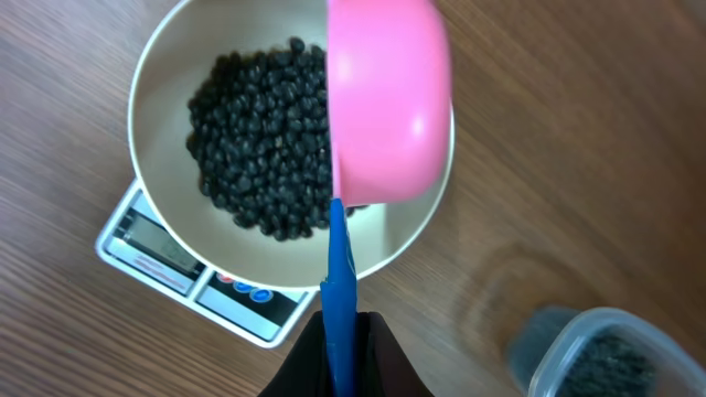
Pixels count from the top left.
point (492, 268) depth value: 0.328 m.
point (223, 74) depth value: 0.220 m.
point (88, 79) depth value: 0.255 m.
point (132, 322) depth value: 0.275 m.
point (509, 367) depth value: 0.331 m.
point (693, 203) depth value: 0.364 m.
